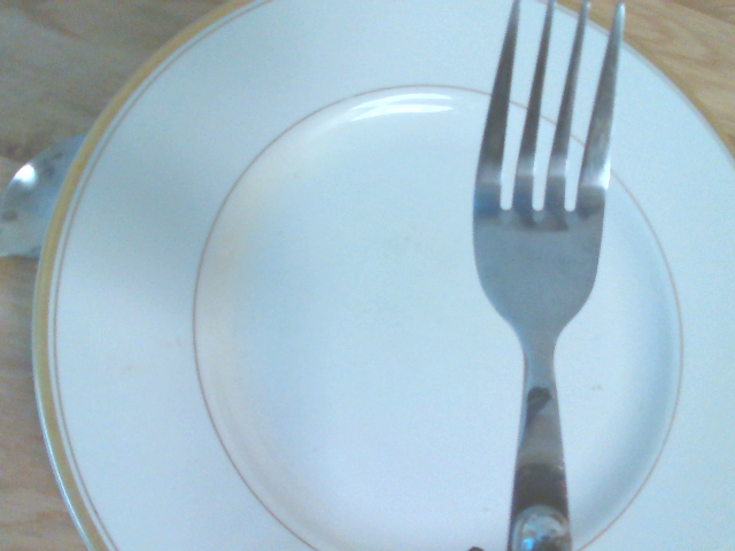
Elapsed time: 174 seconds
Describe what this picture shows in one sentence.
A metal fork lies on a white plate with a gold rim on a wooden surface, with part of another shiny metal object sticking out from under the plate on the left.
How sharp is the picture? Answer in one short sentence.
The picture is a little soft and grainy.
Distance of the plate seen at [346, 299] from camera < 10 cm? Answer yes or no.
no
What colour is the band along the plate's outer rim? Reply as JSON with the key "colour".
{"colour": "gold"}
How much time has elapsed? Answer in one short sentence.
The elapsed time is 174 seconds.
